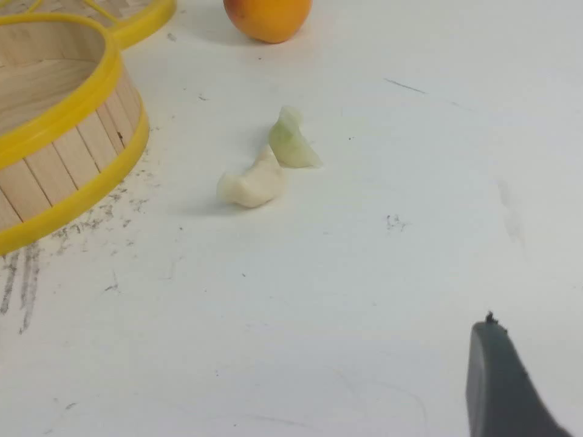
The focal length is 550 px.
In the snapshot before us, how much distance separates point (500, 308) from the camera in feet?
0.85

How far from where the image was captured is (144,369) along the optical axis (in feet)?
0.90

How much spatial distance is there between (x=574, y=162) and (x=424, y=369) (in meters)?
0.17

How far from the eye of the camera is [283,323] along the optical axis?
0.28 meters

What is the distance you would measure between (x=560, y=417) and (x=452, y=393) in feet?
0.14

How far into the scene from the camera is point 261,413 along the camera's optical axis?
244 mm

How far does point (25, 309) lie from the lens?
0.32 meters

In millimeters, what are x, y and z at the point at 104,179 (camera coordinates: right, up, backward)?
(-124, 25, -379)

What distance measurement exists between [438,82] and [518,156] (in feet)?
0.35

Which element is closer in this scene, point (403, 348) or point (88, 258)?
point (403, 348)

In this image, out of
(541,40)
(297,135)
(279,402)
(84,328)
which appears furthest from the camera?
(541,40)

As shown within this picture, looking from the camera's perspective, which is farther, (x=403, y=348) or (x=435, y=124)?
(x=435, y=124)

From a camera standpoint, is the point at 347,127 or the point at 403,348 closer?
the point at 403,348

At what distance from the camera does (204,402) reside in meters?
0.25

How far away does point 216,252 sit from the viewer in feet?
1.06

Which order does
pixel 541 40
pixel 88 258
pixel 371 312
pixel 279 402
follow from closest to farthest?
1. pixel 279 402
2. pixel 371 312
3. pixel 88 258
4. pixel 541 40

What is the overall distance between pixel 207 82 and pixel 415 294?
28.8cm

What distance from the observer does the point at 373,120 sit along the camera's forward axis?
0.40 meters

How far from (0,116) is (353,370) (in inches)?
12.82

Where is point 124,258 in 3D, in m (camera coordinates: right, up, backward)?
(-0.098, -0.024, -0.334)

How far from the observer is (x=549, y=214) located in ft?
0.98

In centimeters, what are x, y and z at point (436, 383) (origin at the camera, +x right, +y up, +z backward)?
(6.4, -7.3, -23.8)

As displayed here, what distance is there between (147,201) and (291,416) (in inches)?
7.40
